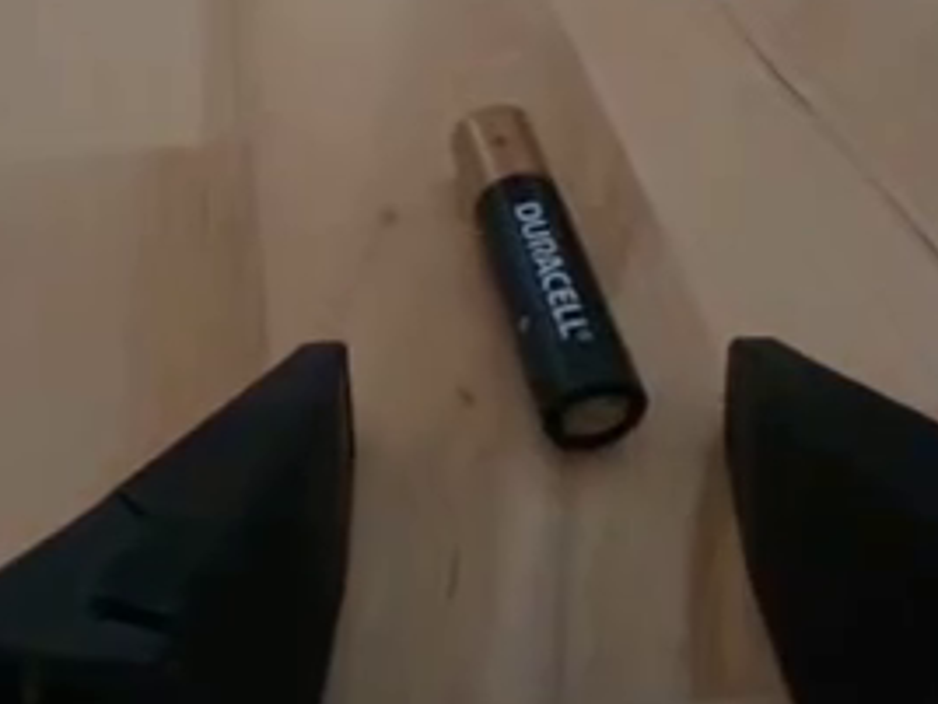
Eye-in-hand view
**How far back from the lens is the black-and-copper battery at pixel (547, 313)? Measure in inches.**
The camera is 4.4in from the black-and-copper battery at pixel (547, 313).

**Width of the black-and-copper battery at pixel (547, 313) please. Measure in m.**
0.010m wide.

